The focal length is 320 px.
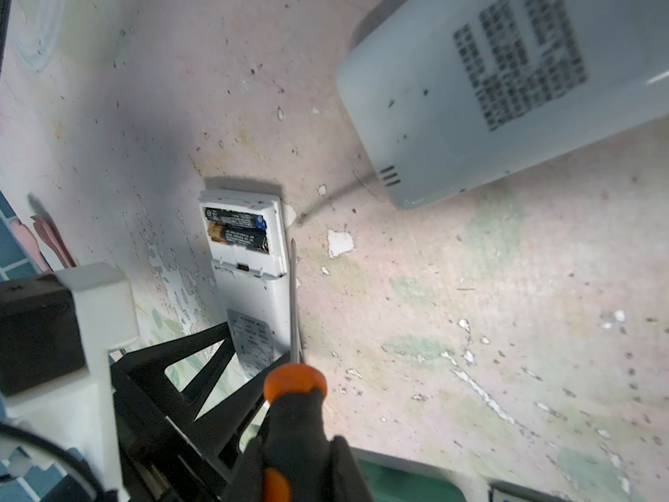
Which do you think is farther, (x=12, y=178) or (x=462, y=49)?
(x=12, y=178)

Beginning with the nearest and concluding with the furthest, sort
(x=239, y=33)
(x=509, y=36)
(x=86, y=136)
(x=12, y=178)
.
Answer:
(x=509, y=36), (x=239, y=33), (x=86, y=136), (x=12, y=178)

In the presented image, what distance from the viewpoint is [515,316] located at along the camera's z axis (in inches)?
5.22

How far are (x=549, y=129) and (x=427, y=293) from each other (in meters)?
0.07

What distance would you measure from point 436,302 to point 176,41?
0.550ft

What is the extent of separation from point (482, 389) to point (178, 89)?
204mm

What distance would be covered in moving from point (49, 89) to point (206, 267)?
0.18 meters

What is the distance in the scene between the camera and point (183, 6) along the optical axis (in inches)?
5.68

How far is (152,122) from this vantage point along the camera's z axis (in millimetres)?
188

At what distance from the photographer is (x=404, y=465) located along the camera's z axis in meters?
0.21

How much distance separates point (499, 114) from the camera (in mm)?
93

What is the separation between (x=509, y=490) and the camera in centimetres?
17.2

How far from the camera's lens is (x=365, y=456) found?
224mm

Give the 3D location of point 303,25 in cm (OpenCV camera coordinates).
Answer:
(-1.3, -7.8, 12.4)

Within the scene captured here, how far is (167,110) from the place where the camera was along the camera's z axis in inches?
6.94

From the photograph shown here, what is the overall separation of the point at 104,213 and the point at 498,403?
1.046 feet

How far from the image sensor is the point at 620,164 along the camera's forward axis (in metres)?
0.10

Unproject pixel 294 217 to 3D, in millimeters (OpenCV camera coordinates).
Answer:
(-21, -15, 164)

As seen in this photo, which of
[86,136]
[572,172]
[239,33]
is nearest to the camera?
[572,172]

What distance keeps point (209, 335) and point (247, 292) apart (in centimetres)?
5.2

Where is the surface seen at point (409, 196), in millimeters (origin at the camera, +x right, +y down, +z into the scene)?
(25, -17, 115)

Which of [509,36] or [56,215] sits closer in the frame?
[509,36]

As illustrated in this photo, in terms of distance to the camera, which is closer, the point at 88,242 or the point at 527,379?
the point at 527,379
